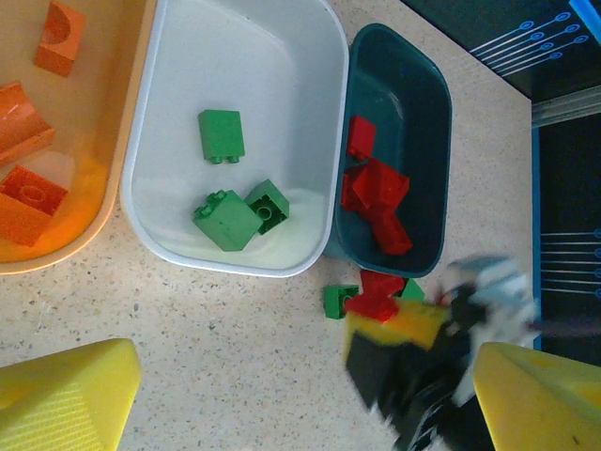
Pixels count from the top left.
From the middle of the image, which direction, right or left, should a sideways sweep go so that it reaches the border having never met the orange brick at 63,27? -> right
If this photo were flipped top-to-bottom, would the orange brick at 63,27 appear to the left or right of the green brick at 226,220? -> left
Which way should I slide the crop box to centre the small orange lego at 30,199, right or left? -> left
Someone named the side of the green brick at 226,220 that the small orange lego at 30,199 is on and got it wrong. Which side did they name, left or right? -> right
